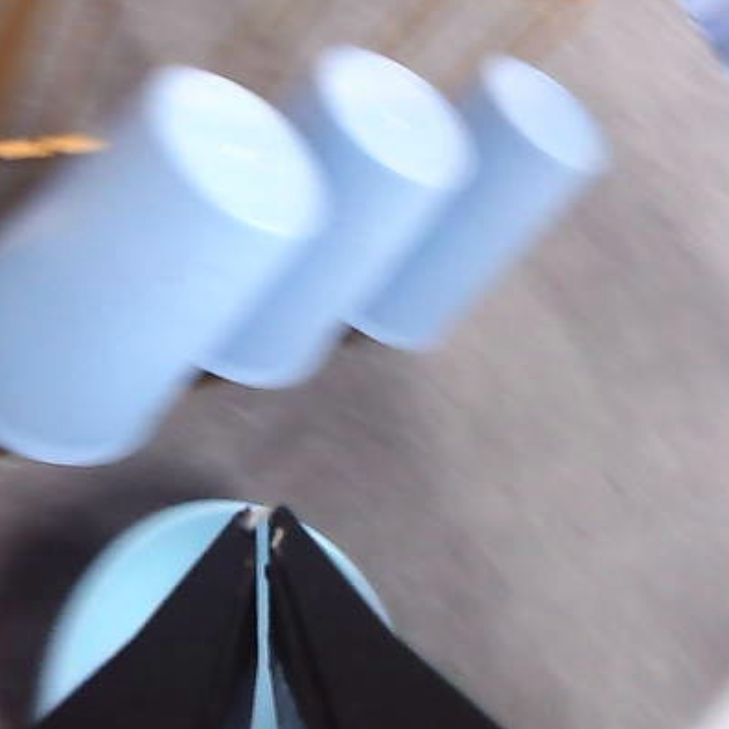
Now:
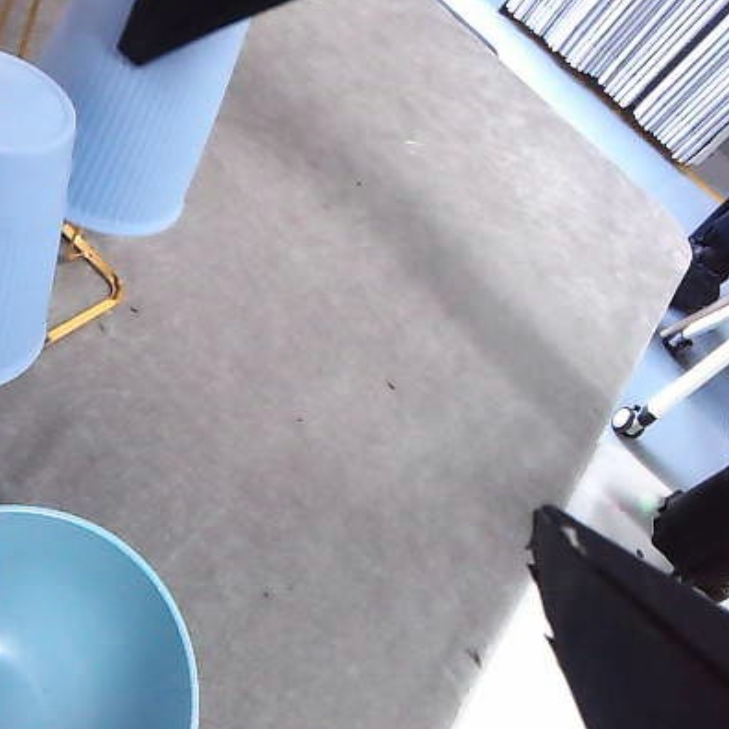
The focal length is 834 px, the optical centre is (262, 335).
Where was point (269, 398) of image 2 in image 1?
[493, 461]
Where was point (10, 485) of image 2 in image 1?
[248, 480]
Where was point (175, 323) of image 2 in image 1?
[420, 357]
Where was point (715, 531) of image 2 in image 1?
out of view
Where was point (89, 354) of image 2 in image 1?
[342, 369]
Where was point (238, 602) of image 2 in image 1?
hidden
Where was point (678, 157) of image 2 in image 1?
out of view
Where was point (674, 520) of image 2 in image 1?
out of view
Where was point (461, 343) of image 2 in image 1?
[688, 460]
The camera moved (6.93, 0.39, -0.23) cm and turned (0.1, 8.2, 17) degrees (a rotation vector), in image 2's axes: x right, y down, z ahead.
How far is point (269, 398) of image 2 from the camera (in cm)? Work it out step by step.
Match in image 1: (493, 461)
Lens distortion: small
With the camera's turn undone = (493, 461) rotated by (-0.1, -8.2, -17) degrees = (396, 405)
Disparity in x = 396 − 269 = 127 px
Pixels from centre = 396 − 262 = 134 px
Depth = (focal length × move right − pixels from centre × move ahead) ÷ disparity = (834 × 6.93 − 134 × (-0.23)) ÷ 127 = (5779.62 − (-30.82)) ÷ 127 = 5810.44 ÷ 127 = 45.8 cm
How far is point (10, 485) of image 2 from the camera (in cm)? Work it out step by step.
Match in image 1: (248, 480)
Lens distortion: small
With the camera's turn undone = (248, 480) rotated by (-0.1, -8.2, -17) degrees = (173, 498)
Disparity in x = 173 − 10 = 163 px
Pixels from centre = 173 − 262 = -89 px
Depth = (focal length × move right − pixels from centre × move ahead) ÷ disparity = (834 × 6.93 − (-89) × (-0.23)) ÷ 163 = (5779.62 − 20.47) ÷ 163 = 5759.15 ÷ 163 = 35.3 cm
